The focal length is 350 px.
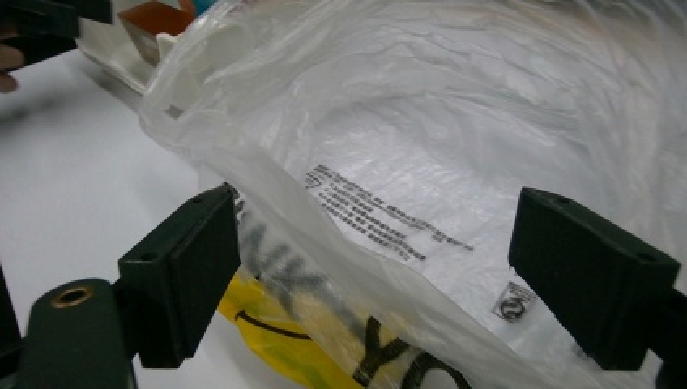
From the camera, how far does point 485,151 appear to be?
0.829 ft

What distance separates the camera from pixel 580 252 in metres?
0.078

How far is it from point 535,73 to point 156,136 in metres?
0.259

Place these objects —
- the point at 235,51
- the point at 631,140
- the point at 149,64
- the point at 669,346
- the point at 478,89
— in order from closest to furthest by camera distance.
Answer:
the point at 669,346 → the point at 631,140 → the point at 235,51 → the point at 478,89 → the point at 149,64

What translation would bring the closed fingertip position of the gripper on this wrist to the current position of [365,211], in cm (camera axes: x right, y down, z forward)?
(0.6, 0.4, 11.6)

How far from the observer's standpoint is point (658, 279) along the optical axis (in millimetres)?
66

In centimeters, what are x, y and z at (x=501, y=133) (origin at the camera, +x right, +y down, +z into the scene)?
(11.9, -4.6, 26.3)

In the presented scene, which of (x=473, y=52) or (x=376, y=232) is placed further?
(x=473, y=52)

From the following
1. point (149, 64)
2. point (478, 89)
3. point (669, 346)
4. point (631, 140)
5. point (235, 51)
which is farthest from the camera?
point (149, 64)

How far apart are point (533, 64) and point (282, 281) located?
0.222 meters

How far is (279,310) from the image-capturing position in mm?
146

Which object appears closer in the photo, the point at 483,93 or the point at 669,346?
the point at 669,346

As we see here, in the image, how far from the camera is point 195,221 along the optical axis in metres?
0.078

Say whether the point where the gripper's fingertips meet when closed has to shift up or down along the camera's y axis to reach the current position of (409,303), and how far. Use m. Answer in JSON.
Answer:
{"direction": "down", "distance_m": 0.032}

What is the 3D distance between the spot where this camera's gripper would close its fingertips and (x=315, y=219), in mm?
38

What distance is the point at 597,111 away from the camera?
211 millimetres

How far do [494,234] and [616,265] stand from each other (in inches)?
5.58

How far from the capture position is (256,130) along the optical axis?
0.246 metres

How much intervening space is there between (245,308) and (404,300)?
0.245ft

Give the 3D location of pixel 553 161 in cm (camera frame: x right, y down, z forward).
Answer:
(14.4, -2.3, 24.0)

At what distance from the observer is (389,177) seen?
24.6cm

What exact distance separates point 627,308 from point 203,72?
281 mm

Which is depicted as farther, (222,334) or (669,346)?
(222,334)

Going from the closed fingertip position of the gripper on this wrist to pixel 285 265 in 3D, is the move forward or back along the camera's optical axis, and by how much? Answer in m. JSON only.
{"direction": "forward", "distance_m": 0.037}

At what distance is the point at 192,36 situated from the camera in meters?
0.225

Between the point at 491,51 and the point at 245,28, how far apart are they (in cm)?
17.9

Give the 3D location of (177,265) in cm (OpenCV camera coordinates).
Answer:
(-3.1, 1.3, 6.6)
